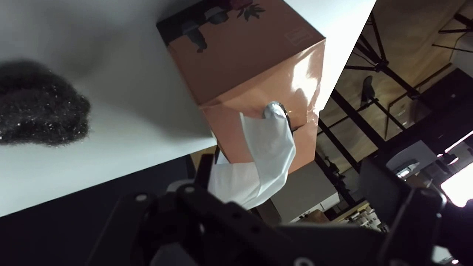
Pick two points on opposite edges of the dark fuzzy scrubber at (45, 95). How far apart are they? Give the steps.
Real size ≈ 7.6 cm
Opposite edges: (45, 67), (45, 144)
Size in the image = 144 − 67 = 77 px
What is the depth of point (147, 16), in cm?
26.7
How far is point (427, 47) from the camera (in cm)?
224.7
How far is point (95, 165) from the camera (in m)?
0.389
